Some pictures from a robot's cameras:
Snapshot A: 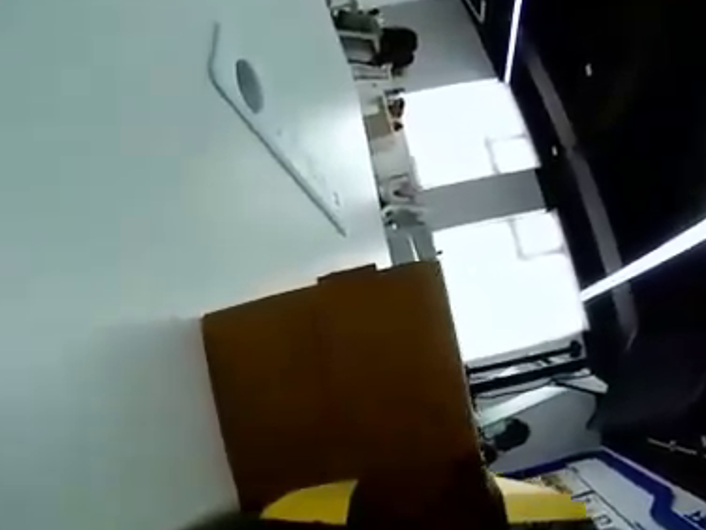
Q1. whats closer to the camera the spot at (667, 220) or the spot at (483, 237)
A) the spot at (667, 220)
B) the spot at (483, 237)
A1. A

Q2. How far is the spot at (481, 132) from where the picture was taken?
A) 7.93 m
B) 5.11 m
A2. B

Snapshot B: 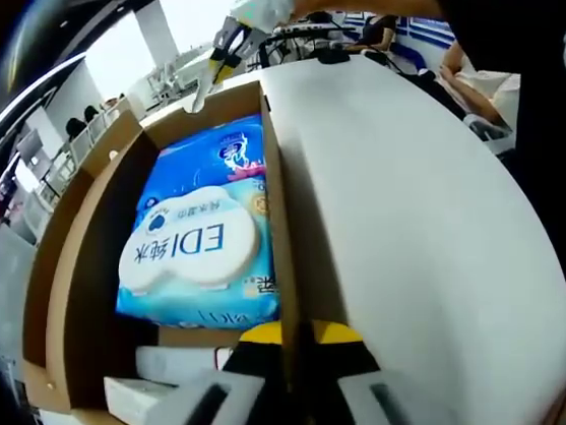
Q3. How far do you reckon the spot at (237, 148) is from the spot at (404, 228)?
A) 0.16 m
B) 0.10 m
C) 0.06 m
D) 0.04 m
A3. A

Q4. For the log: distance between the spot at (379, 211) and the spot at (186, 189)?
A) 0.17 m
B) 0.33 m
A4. A

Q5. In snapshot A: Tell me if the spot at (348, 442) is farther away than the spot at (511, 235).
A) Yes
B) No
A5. B

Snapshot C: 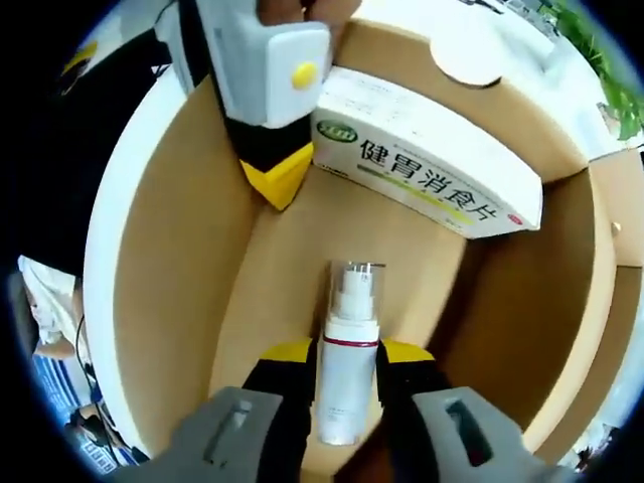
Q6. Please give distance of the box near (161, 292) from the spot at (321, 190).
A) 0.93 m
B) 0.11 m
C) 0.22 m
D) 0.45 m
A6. B

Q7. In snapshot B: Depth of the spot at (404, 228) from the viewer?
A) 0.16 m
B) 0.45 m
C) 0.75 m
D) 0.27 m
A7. A

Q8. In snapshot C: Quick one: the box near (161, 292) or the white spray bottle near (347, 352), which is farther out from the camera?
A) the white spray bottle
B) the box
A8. A

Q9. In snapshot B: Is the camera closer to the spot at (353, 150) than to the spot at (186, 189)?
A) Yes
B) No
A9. B

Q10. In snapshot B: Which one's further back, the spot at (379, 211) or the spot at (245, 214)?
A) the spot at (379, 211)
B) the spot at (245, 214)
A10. A

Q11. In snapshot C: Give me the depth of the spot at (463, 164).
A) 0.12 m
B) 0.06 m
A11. B

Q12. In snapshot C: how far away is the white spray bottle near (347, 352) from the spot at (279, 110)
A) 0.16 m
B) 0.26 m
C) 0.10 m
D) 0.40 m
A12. C

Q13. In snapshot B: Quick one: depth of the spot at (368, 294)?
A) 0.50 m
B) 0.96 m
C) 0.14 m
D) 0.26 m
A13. C

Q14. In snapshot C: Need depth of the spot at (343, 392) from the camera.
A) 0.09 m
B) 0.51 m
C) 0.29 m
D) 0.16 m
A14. A

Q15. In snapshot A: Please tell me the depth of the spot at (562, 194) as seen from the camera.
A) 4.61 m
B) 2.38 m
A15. A

